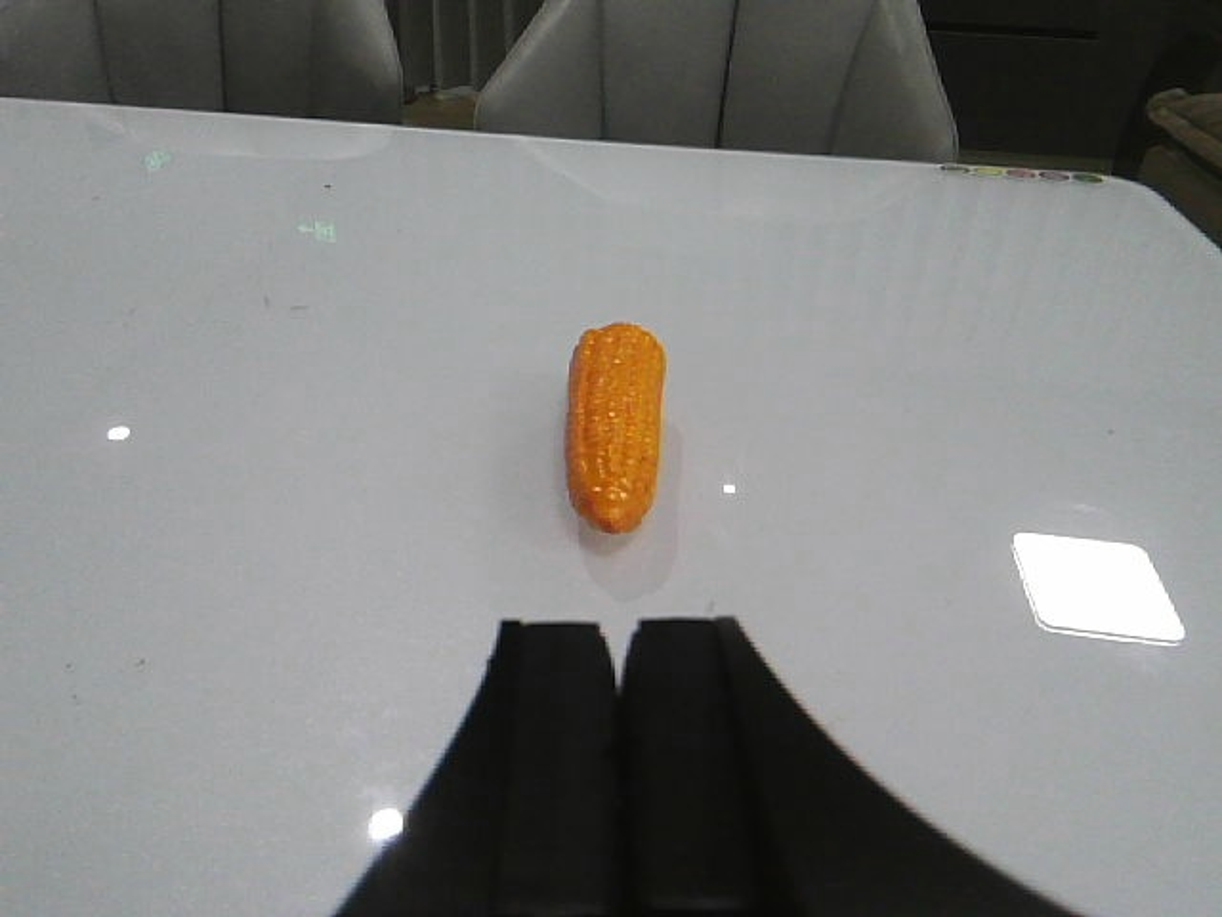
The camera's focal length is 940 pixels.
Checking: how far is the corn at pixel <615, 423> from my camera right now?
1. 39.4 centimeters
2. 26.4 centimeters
1
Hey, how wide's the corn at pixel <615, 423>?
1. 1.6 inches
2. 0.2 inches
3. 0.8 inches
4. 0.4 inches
1
